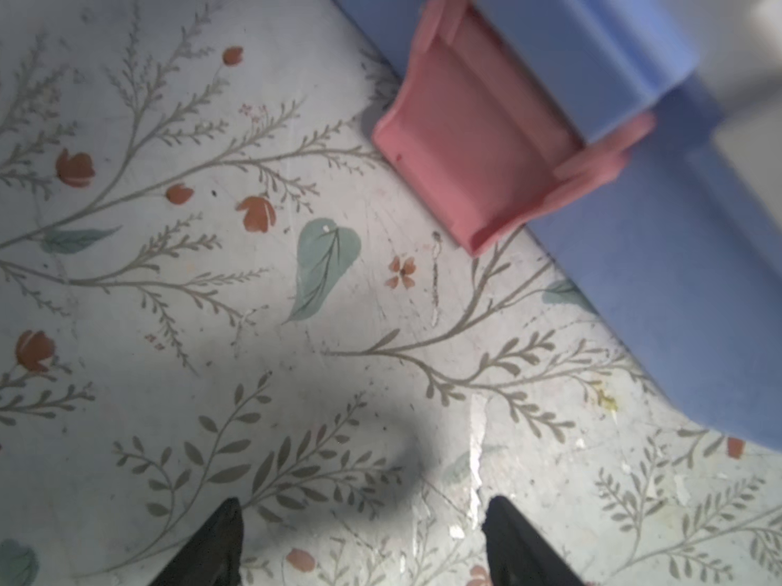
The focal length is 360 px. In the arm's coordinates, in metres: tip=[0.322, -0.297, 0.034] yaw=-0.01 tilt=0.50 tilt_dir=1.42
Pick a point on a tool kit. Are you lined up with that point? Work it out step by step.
Tool kit: at (711, 305)
Where the gripper would land: (356, 483)
Error right in the image: about 0.080 m
Error up in the image: about 0.053 m
Image right, in the arm's axes = (cos(yaw), sin(yaw)) = (cos(-0.01), sin(-0.01)) = (1.000, -0.010)
Image up, in the arm's axes = (-sin(yaw), cos(yaw)) = (0.010, 1.000)
Move = error right * image right + error up * image up = 0.080 * (1.000, -0.010) + 0.053 * (0.010, 1.000) = (0.081, 0.052) m
Goal = tip + move = (0.322, -0.297) + (0.081, 0.052) = (0.403, -0.245) m
Length of the move = sqrt(0.081^2 + 0.052^2) = 0.096 m
Lined up (within 0.02 m)? 0.096 >= 0.02, so no
